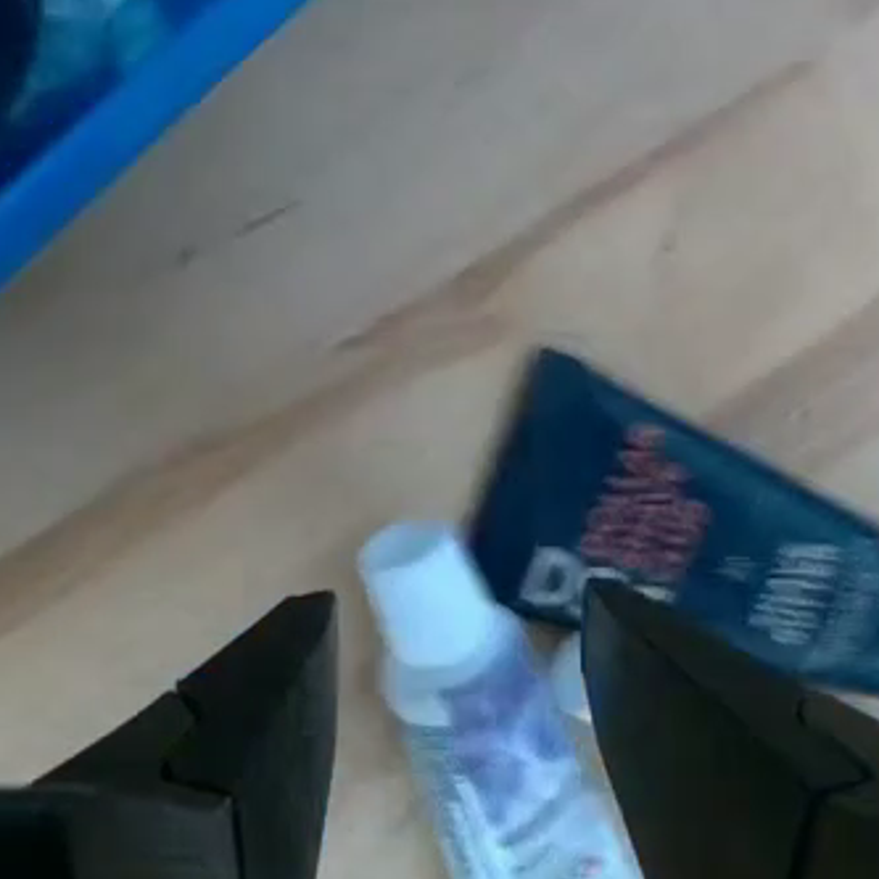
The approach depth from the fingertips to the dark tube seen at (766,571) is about 3.4 centimeters.
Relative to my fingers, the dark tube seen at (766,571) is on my right.
